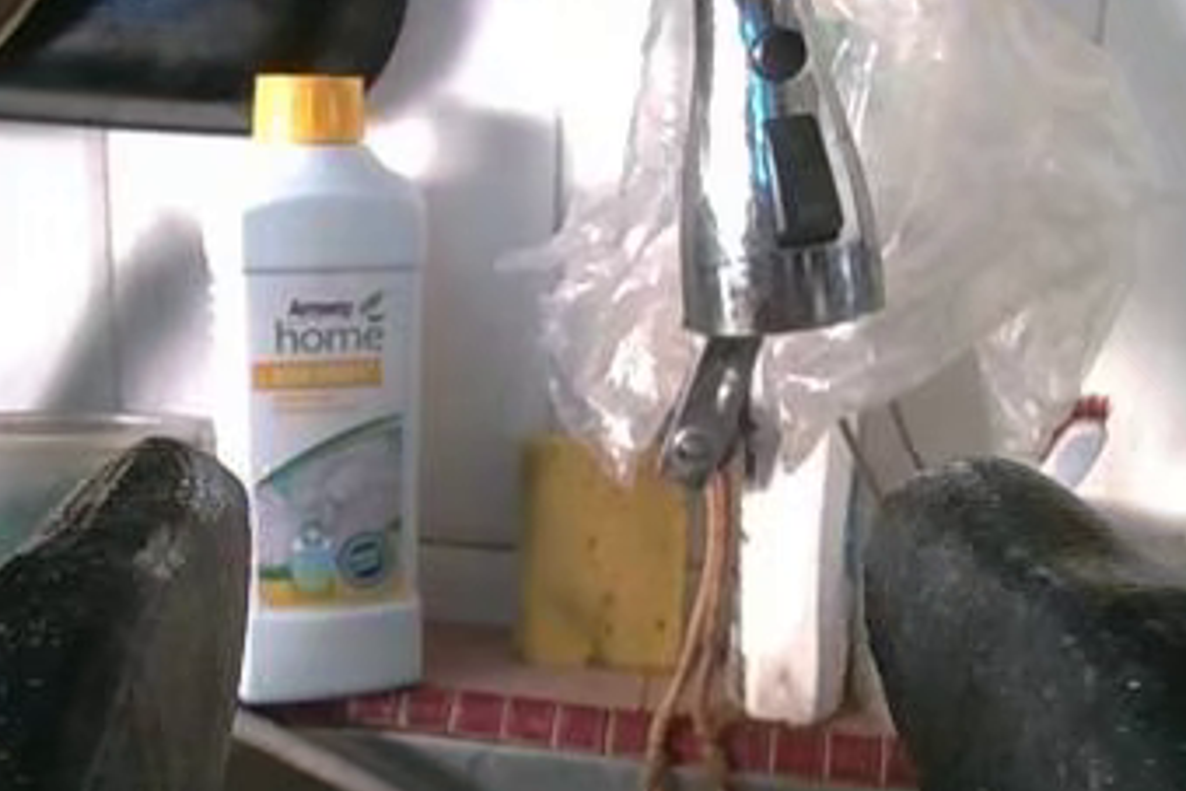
Q: Find the depth of the white bottle at (320, 250). I need it in centimeters. No need to be exact.
A: 50 cm
Q: Figure out the length of the white bottle at (320, 250). I need it in centimeters. No need to be exact.
A: 23 cm
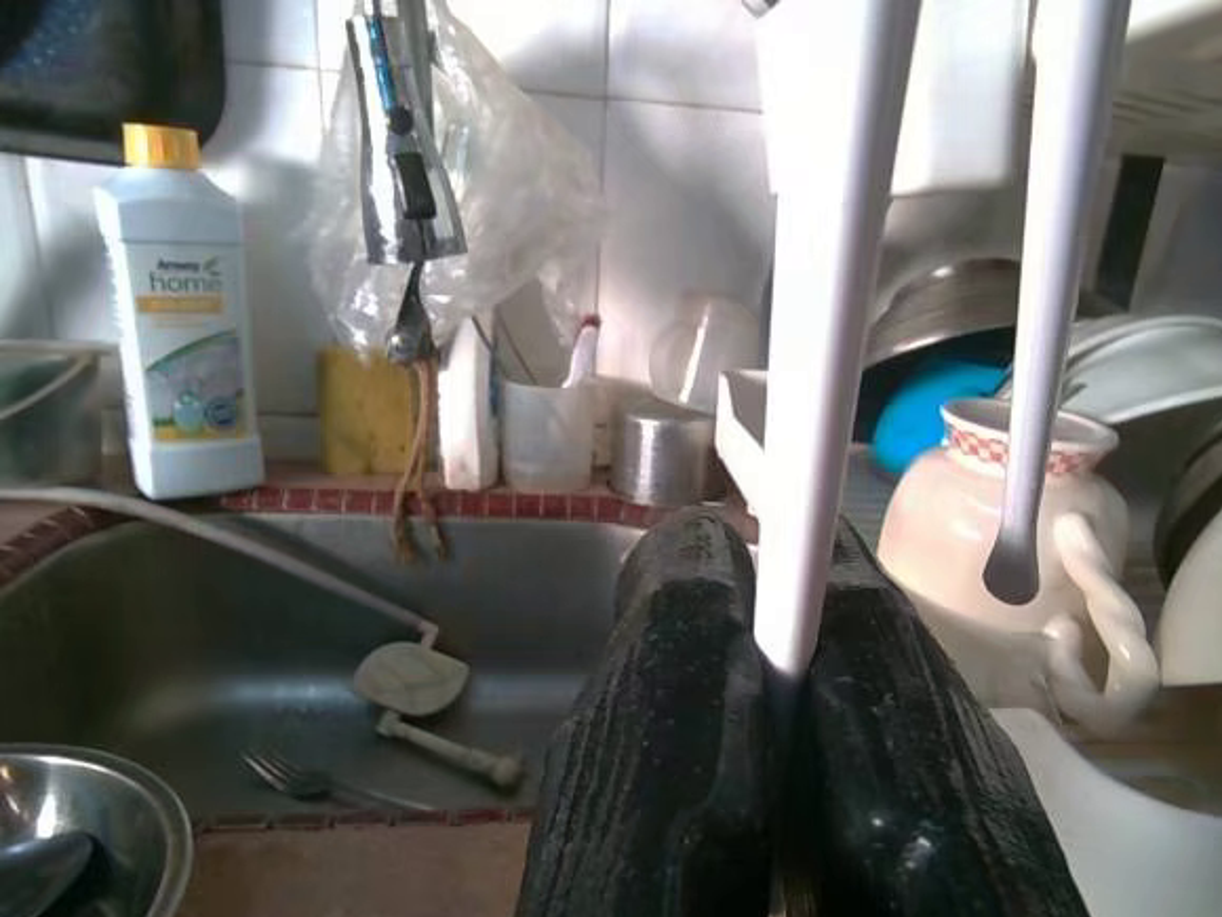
Q: Find the depth of the spoon at (38, 869). I need it in centimeters. No need to be exact.
A: 25 cm
